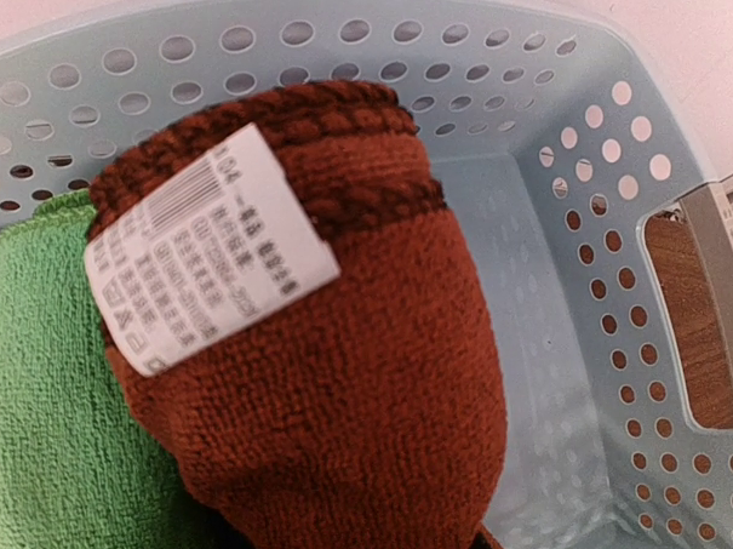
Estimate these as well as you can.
Along the approach direction, how far is the pale blue basket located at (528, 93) past the fingertips?
Answer: 3.4 inches
Fingertips to the white tag: how far?
Answer: 2.8 inches
need to line up on the pale blue basket, how much each way
Answer: right: 2.3 inches and up: 3.8 inches
In this picture, how far from the camera is the green towel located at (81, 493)?
Answer: 2.2 inches
With respect to the gripper, is the green towel located on the left or on the right?
Answer: left
